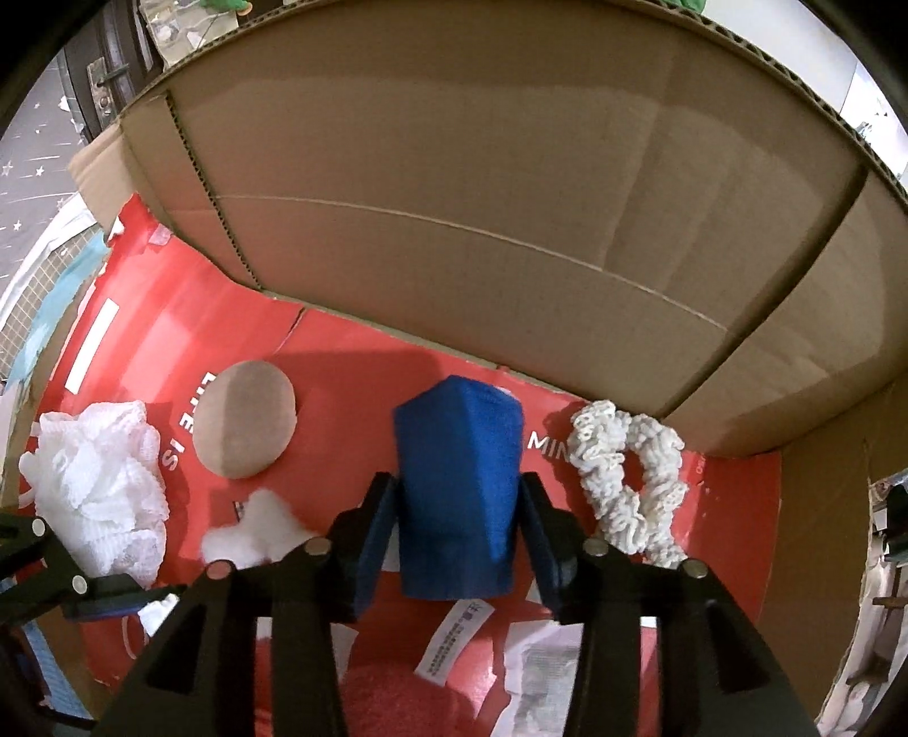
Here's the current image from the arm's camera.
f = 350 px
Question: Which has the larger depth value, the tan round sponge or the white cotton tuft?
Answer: tan round sponge

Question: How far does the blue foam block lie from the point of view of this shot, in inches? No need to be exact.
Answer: 4

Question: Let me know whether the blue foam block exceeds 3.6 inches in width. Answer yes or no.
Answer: No.

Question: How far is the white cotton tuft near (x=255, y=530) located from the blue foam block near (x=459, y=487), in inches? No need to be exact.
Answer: 3

